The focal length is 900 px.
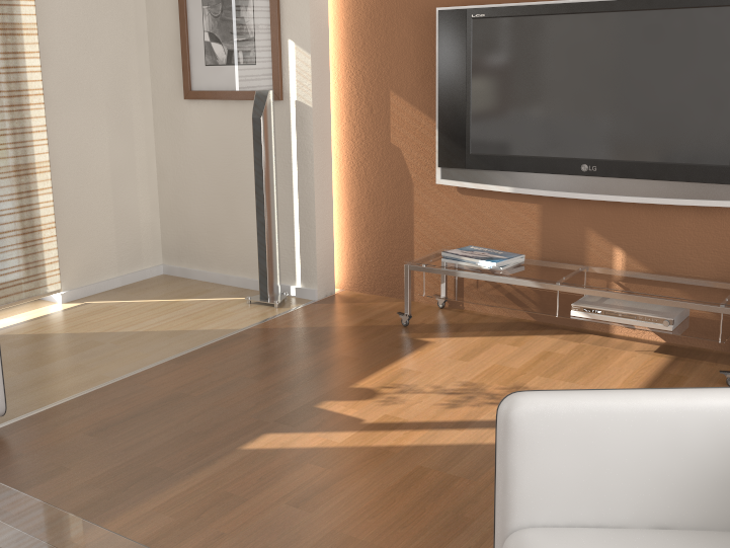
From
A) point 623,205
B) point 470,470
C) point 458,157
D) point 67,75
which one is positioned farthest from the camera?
point 67,75

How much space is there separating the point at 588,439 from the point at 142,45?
4223mm

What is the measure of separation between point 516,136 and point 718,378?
4.63 feet

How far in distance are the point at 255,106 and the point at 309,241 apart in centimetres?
80

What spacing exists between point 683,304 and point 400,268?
167 cm

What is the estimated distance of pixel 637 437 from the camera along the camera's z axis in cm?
190

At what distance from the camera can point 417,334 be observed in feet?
14.5

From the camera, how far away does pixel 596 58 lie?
4.06 metres

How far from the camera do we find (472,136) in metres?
4.48

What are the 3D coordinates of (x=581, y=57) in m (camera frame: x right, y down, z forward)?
(0.97, -0.98, 4.10)

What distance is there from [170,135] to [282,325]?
5.19ft

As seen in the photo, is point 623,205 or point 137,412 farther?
point 623,205

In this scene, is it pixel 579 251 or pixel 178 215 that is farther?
pixel 178 215

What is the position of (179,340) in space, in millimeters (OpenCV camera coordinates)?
(-907, 327, 4356)

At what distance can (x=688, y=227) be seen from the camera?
161 inches

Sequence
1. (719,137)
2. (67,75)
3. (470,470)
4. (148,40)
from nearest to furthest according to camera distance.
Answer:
(470,470), (719,137), (67,75), (148,40)

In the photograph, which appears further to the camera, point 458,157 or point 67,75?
point 67,75

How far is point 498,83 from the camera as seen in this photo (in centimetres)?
434

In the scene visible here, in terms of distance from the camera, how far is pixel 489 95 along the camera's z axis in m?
4.38

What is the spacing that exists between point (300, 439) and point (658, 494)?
5.16 feet

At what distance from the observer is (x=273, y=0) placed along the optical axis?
15.5 feet

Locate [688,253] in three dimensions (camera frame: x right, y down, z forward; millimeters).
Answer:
(1447, -93, 4124)

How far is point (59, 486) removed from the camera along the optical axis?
2.90 metres
